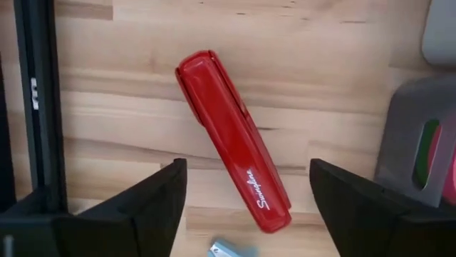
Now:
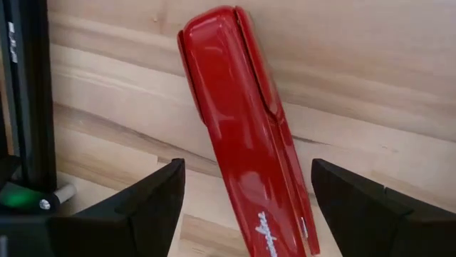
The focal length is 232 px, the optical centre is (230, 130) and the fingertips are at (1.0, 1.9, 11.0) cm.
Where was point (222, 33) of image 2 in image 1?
[205, 67]
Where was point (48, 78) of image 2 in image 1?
[60, 117]
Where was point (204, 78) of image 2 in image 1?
[200, 98]
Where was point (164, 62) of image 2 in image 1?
[160, 92]
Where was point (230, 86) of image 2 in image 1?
[216, 98]
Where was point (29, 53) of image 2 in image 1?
[48, 100]
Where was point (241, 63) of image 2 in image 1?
[220, 85]
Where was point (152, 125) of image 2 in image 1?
[153, 140]
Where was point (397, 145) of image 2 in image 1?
[321, 121]
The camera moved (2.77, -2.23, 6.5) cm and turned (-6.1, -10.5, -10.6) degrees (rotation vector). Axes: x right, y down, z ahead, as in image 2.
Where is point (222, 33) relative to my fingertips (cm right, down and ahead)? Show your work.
In image 1: (205, 67)
Lens distortion: small
Corrected for the turn = (205, 67) rotated by (6.1, 10.5, 10.6) degrees = (262, 40)
Parallax in x = 262 - 222 = 40 px
Pixels from centre = 262 - 230 = 32 px
Depth = (focal length · move right - pixels from centre · move ahead) / parallax = (232 · 2.77 - 32 · 6.5) / 40 = (642.64 - 208) / 40 = 434.64 / 40 = 10.9 cm
Right of the camera = (x - centre x) · depth / focal length = (222 - 230) · 10.9 / 232 = -0.4 cm
Down from the camera = (y - centre y) · depth / focal length = (33 - 130) · 10.9 / 232 = -4.6 cm
From the fingertips = (right, down, depth) - fingertips = (-0.4, -4.6, 10.9) - (1.0, 1.9, 11.0) = (-1.4, -6.5, -0.1) cm
Is that point where the fingertips would close? no
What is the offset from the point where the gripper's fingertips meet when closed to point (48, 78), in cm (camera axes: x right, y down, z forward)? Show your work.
In image 1: (60, 117)
Lens distortion: small
Corrected for the turn = (60, 117) rotated by (6.1, 10.5, 10.6) degrees = (123, 70)
Parallax in x = 123 - 48 = 75 px
Pixels from centre = 123 - 230 = -107 px
Depth = (focal length · move right - pixels from centre · move ahead) / parallax = (232 · 2.77 - (-107) · 6.5) / 75 = (642.64 - (-695.5)) / 75 = 1338.14 / 75 = 17.8 cm
Right of the camera ≈ -14.2 cm
Down from the camera ≈ -4.1 cm
From the fingertips = (right, down, depth) - fingertips = (-14.2, -4.1, 17.8) - (1.0, 1.9, 11.0) = (-15.2, -6.0, 6.8) cm
Is that point where the fingertips would close? no
